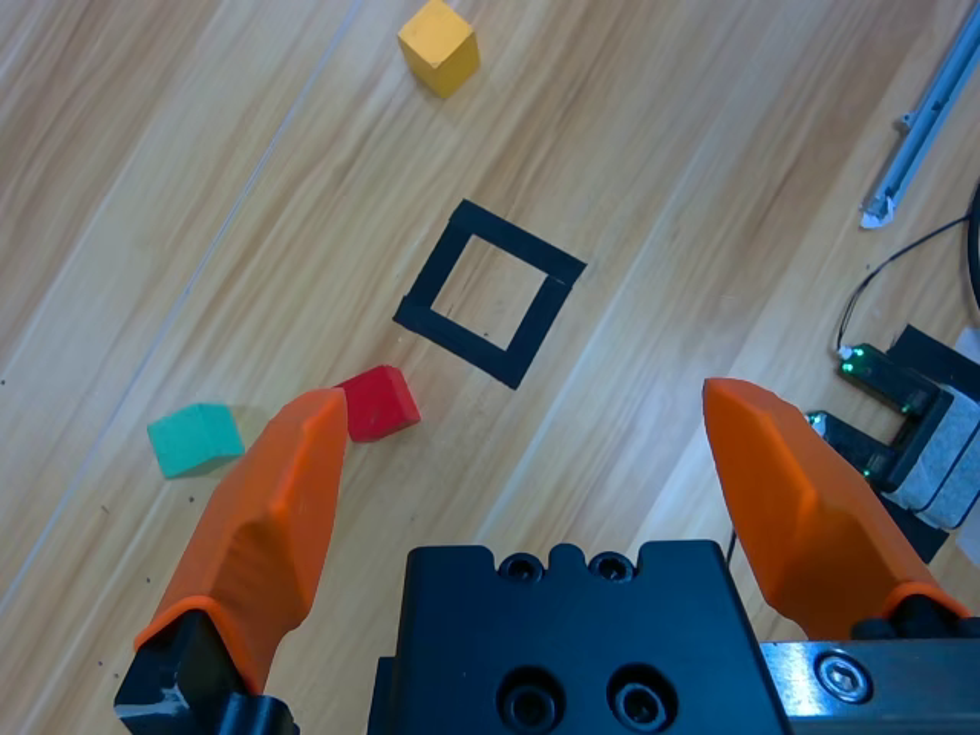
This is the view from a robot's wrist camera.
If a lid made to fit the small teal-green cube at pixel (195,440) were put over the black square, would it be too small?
yes
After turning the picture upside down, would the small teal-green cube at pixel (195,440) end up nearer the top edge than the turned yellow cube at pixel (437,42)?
yes
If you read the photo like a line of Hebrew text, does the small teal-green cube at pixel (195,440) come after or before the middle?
after
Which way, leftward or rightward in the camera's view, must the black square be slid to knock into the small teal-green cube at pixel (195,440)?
leftward
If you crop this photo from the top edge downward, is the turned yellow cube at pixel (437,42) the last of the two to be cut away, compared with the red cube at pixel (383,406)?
no
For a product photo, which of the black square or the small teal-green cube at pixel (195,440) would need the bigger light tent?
the black square
